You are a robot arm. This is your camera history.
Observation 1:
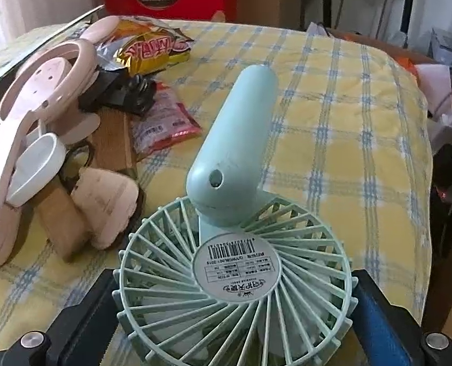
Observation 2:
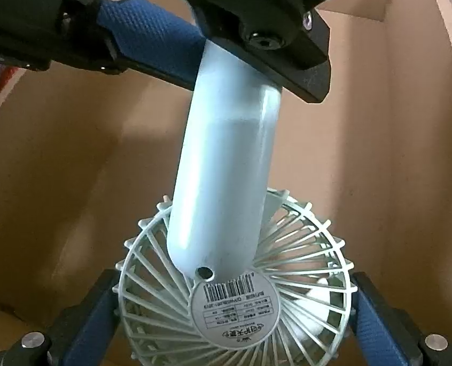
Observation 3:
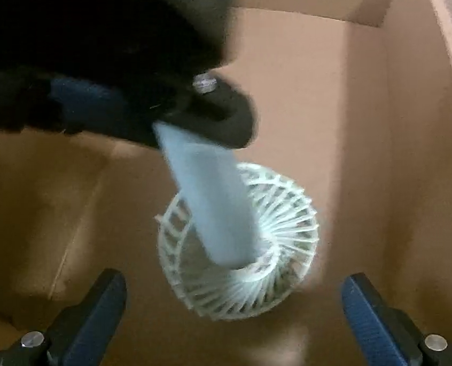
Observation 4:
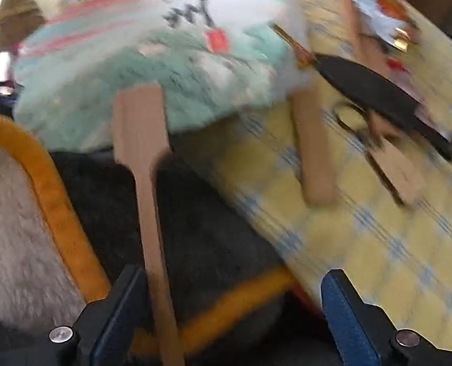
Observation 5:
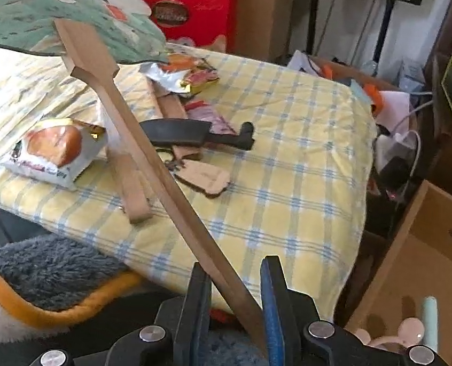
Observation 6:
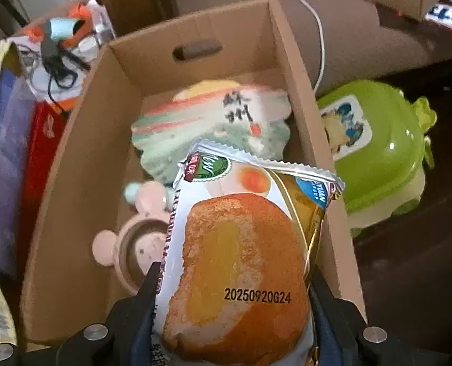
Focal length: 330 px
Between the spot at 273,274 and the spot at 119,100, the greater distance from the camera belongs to the spot at 119,100.
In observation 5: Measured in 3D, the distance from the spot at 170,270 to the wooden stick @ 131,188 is 84 millimetres.
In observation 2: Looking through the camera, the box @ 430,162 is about 150 millimetres away.
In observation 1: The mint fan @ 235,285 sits 99 millimetres from the camera.
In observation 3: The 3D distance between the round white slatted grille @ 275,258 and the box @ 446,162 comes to 99 millimetres.
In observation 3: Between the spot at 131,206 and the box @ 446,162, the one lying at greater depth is the spot at 131,206.
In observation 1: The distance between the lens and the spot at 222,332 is 88 millimetres.
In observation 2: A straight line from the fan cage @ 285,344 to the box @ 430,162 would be 124 millimetres long.
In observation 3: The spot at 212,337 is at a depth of 183 millimetres.
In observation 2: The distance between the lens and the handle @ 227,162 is 74 millimetres.
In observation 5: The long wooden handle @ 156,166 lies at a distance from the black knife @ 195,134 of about 190 millimetres.
